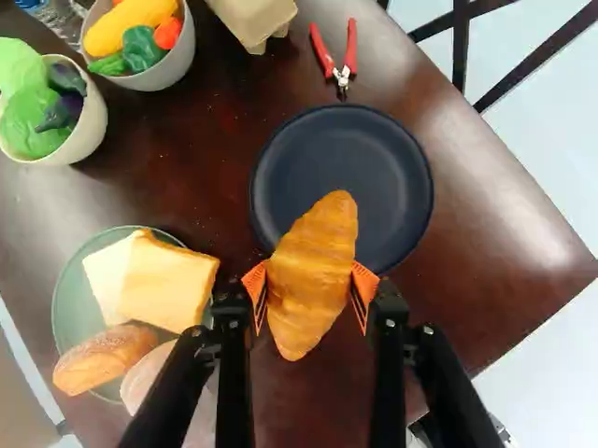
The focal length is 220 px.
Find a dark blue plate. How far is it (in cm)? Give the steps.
Position in the image: (392, 177)
Edges: (255, 165), (433, 204)
Size in pixels = sqrt((433 - 255)^2 + (204 - 165)^2) = 182 px
Actual size: about 25.5 cm
Distance from the camera = focal length * actual size / size in pixels = 220 * 25.5 / 182 = 30.8 cm
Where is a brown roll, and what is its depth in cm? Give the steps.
Position in the image: (103, 360)
Edges: (93, 337), (116, 378)
Size in pixels = sqrt((116 - 93)^2 + (378 - 337)^2) = 47 px
Actual size: about 6.2 cm
Distance from the camera = focal length * actual size / size in pixels = 220 * 6.2 / 47 = 29.0 cm
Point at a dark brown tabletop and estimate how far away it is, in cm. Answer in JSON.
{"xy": [505, 243], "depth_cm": 30.7}
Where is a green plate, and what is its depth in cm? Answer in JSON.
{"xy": [70, 291], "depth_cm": 33.0}
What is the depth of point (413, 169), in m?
0.313
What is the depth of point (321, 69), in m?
0.342
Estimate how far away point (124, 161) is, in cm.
35.4
